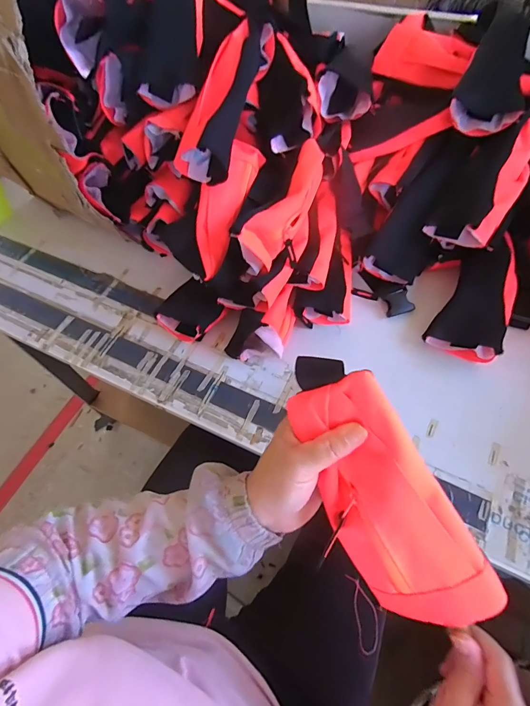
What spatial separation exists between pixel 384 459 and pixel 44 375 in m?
1.45

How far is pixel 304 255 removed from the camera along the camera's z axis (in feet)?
1.85

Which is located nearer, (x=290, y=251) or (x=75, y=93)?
(x=290, y=251)

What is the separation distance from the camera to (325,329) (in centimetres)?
60.7

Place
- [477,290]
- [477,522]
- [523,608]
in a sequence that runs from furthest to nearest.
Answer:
[523,608] > [477,290] > [477,522]

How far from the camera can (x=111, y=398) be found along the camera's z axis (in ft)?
3.79

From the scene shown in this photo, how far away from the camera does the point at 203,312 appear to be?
590mm

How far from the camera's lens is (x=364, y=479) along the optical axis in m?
0.28

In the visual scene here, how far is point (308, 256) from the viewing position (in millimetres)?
561

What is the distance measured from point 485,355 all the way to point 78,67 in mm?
695

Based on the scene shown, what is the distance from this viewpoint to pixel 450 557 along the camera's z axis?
0.28 meters

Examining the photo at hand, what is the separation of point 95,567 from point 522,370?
22.79 inches

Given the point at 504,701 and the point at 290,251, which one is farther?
the point at 290,251

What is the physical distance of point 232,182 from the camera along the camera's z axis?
0.54 meters

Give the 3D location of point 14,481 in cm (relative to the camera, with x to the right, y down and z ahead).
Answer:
(-84.9, 43.6, 124.7)

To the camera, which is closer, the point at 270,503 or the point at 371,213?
the point at 270,503

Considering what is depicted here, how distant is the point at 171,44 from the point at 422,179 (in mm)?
433

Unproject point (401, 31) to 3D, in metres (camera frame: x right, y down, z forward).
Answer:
(0.237, -0.559, 0.638)

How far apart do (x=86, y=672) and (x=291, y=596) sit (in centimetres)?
34.6

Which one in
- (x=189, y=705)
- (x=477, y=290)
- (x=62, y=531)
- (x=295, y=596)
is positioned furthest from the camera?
(x=477, y=290)

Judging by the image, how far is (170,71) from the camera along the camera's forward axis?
22.02 inches

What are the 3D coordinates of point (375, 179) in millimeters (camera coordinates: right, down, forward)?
(182, -286, 606)

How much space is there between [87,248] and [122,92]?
13.12 inches
